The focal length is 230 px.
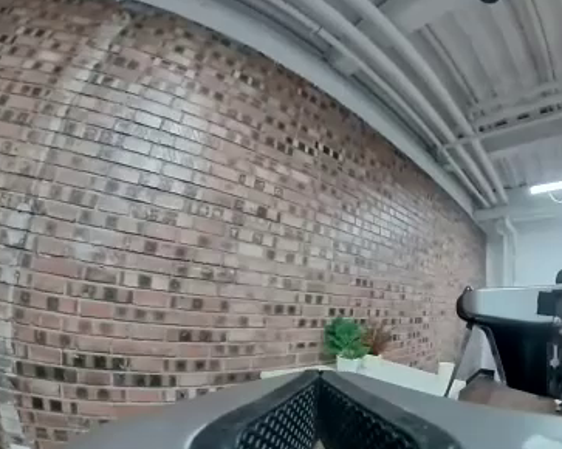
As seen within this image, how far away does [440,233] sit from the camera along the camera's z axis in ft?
6.53

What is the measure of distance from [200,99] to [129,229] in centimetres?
62.5

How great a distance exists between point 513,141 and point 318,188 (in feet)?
6.91

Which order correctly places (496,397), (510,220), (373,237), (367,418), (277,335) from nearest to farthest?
(367,418) → (277,335) → (373,237) → (496,397) → (510,220)

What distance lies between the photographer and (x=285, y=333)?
99.7 centimetres

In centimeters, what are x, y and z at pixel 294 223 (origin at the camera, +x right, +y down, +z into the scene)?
(6.6, -0.5, 113.1)

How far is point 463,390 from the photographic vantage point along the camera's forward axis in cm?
190.4

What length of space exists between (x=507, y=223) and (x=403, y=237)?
2.27 m

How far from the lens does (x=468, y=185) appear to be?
7.078 feet

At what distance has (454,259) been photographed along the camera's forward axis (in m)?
2.11

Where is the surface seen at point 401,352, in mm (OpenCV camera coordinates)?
(884, 935, 1409)

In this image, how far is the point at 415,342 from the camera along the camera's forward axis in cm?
152.0

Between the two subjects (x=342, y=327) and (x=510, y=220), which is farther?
(x=510, y=220)

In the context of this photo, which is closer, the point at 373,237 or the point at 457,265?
the point at 373,237

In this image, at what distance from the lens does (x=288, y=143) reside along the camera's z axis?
119.6 centimetres

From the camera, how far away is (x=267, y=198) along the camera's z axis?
1079 millimetres

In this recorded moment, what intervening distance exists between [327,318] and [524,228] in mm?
3759

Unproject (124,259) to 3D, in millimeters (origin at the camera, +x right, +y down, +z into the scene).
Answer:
(-549, 105, 751)

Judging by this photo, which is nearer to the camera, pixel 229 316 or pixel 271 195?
pixel 229 316

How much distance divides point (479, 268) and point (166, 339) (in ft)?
12.41

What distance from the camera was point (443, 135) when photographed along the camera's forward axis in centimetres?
167.0

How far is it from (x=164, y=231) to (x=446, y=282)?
94.99 inches

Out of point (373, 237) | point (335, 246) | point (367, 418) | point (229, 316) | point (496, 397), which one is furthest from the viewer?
point (496, 397)
